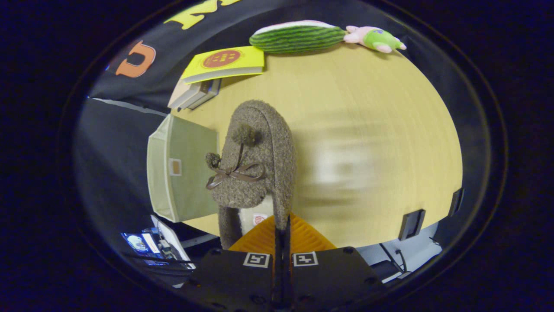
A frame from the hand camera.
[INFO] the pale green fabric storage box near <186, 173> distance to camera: 25.9 centimetres
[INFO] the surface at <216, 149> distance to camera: 36.8 centimetres
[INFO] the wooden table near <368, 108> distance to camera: 22.7 centimetres
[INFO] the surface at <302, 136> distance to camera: 27.8 centimetres
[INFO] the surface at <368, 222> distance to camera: 19.9 centimetres
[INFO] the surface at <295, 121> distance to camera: 29.0 centimetres
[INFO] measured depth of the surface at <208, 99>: 44.7 centimetres
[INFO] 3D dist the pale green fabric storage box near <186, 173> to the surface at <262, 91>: 31.0 centimetres
